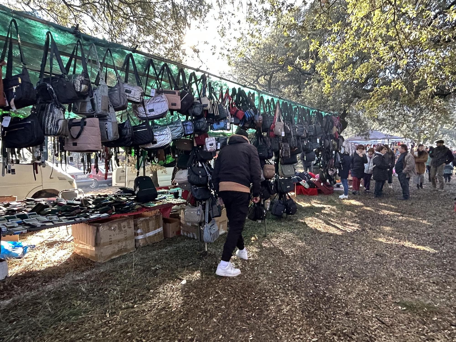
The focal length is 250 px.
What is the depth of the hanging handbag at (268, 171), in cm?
503.5
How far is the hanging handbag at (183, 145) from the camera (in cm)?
441.4
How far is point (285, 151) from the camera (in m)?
5.64
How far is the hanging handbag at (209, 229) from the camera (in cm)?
396.1
